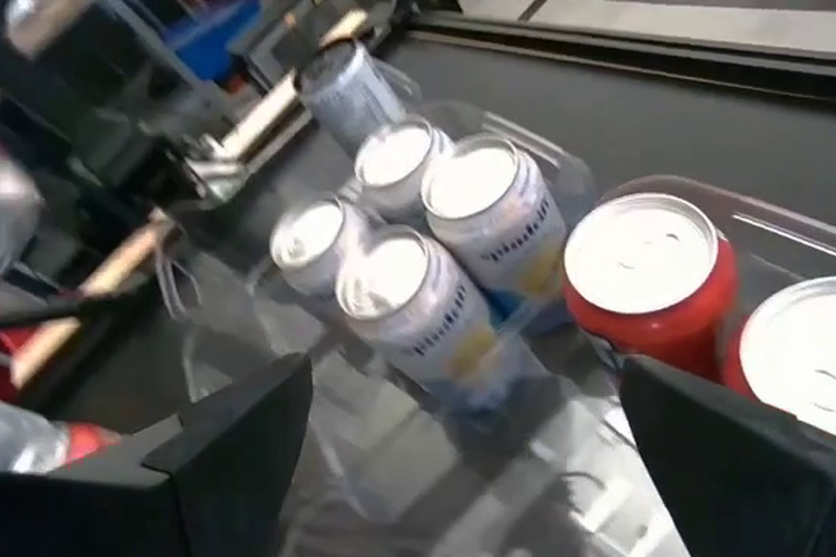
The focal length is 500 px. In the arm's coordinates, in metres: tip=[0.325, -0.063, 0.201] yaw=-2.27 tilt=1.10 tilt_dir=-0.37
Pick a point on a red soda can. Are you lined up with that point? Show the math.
Red soda can: at (822, 347)
Spot straight below the gripper: (658, 527)
Offset right in the image ≈ 0.075 m
Offset up in the image ≈ 0.021 m
Image right, in the arm's axes = (cos(yaw), sin(yaw)) = (cos(-2.27), sin(-2.27)) = (-0.644, -0.765)
Image up, in the arm's axes = (-sin(yaw), cos(yaw)) = (0.765, -0.644)
Move = offset right × image right + offset up × image up = 0.075 × (-0.644, -0.765) + 0.021 × (0.765, -0.644) = (-0.032, -0.071) m
Target = tip + move = (0.325, -0.063) + (-0.032, -0.071) = (0.293, -0.134) m
Length of the move = √((-0.032)² + (-0.071)²) = 0.078 m
Lined up (within 0.02 m)? 0.078 ≥ 0.02, so no
